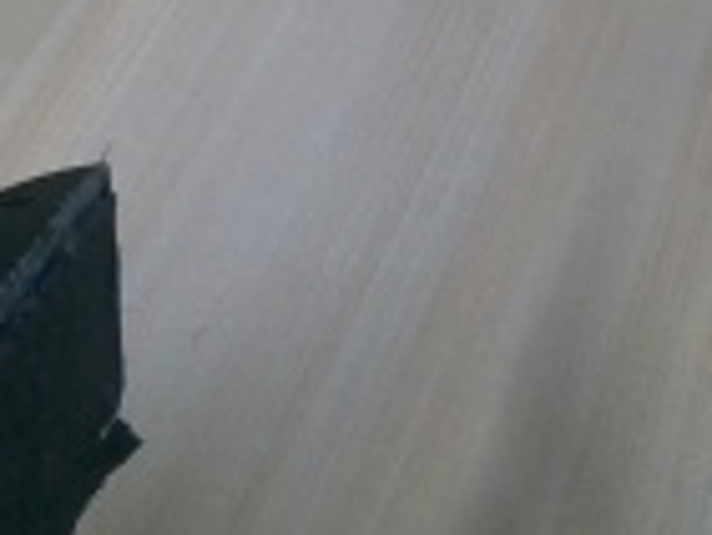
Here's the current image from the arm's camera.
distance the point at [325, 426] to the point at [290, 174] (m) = 0.048
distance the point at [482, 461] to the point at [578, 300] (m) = 0.032
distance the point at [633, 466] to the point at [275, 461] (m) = 0.055
